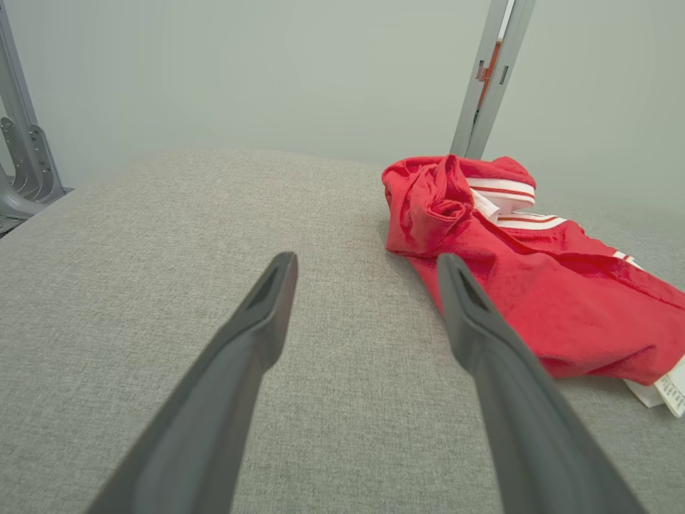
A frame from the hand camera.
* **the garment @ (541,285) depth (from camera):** 220 millimetres
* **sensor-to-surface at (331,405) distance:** 200 millimetres
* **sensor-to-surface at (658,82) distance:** 652 millimetres
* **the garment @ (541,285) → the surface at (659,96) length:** 783 millimetres
